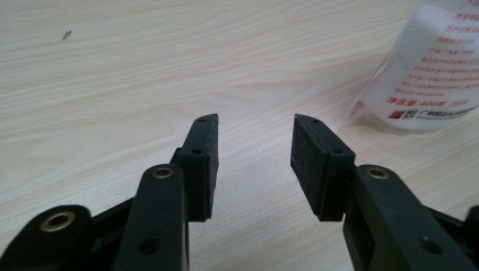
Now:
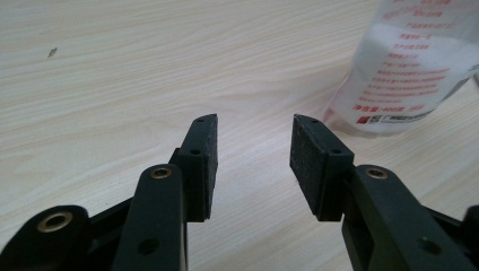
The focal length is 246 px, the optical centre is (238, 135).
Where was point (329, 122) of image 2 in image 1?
[356, 116]
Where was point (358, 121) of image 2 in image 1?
[391, 116]
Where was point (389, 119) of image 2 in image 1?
[426, 114]
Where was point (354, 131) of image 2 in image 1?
[384, 127]
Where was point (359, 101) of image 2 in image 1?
[395, 93]
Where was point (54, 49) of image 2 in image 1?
[68, 32]
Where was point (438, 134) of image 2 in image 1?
out of view
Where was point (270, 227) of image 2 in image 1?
[291, 227]
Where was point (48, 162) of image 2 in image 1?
[58, 147]
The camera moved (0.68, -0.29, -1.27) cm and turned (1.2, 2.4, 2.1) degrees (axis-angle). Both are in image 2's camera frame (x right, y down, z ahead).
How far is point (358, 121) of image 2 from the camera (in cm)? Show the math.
Same point in image 1: (391, 116)
Lens distortion: small
Corrected for the turn = (391, 116) rotated by (-1.2, -2.4, -2.1) degrees = (376, 116)
Disparity in x = 376 − 358 = 18 px
Pixels from centre = 376 − 238 = 138 px
Depth = (focal length × move right − pixels from centre × move ahead) ÷ disparity = (246 × 0.68 − 138 × (-1.27)) ÷ 18 = (167.28 − (-175.26)) ÷ 18 = 342.54 ÷ 18 = 19.0 cm
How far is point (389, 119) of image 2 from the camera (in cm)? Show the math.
Same point in image 1: (426, 114)
Lens distortion: small
Corrected for the turn = (426, 114) rotated by (-1.2, -2.4, -2.1) degrees = (409, 113)
Disparity in x = 409 − 389 = 20 px
Pixels from centre = 409 − 238 = 171 px
Depth = (focal length × move right − pixels from centre × move ahead) ÷ disparity = (246 × 0.68 − 171 × (-1.27)) ÷ 20 = (167.28 − (-217.17)) ÷ 20 = 384.45 ÷ 20 = 19.2 cm
